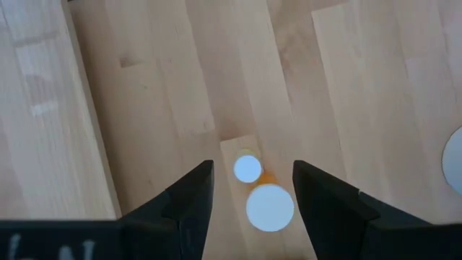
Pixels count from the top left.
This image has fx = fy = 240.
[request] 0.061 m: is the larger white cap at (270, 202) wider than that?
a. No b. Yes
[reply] a
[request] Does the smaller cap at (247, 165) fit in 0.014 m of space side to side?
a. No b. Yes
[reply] a
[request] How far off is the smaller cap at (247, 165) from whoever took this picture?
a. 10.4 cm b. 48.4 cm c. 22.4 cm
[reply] c
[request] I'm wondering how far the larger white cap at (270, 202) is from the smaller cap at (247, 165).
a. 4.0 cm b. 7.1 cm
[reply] a
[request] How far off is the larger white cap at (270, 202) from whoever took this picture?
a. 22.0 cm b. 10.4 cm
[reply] a
